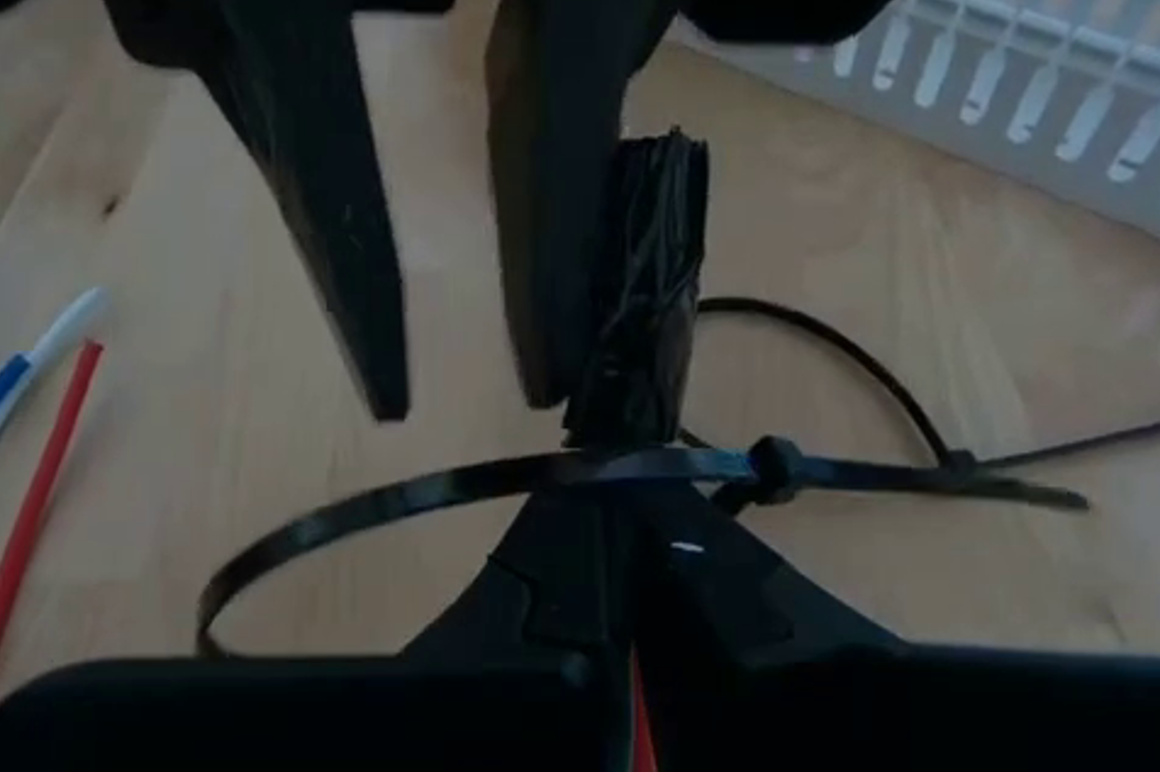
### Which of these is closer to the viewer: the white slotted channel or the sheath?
The sheath is in front.

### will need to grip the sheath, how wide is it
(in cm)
1.3 cm, roughly.

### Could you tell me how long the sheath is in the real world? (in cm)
That's around 4.1 cm.

